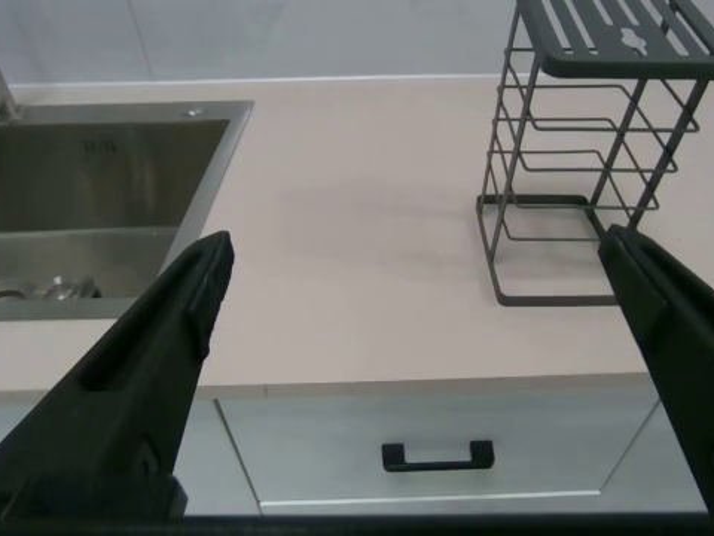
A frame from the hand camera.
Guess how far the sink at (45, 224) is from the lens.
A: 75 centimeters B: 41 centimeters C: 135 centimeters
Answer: A
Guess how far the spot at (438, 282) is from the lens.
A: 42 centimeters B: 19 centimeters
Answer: A
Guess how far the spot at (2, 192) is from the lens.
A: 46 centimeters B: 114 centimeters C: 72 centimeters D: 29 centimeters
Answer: C
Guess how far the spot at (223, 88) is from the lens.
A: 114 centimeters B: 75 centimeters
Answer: B
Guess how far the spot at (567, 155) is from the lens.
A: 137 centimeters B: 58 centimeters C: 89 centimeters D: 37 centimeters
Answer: B
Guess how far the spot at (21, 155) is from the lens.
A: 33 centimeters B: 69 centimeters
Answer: B
